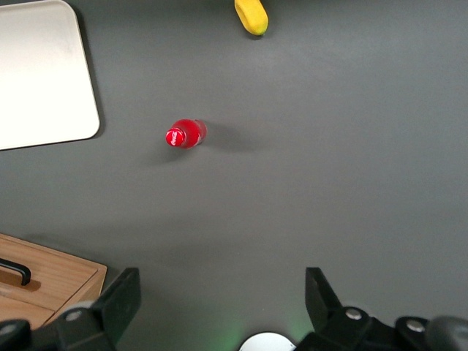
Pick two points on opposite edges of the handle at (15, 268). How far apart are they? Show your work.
Actual size ~ 6.2 cm
Edges: (5, 259), (29, 280)
Size in pixels = sqrt((29 - 5)**2 + (280 - 259)**2) = 32 px
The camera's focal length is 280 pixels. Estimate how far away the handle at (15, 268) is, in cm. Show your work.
Depth = focal length * actual size / size in pixels = 280 * 6.2 / 32 = 54.2 cm
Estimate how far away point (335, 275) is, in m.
0.67
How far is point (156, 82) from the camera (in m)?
0.58
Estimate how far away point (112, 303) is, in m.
0.11
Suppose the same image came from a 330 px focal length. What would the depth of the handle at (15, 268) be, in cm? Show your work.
Depth = focal length * actual size / size in pixels = 330 * 6.2 / 32 = 63.9 cm
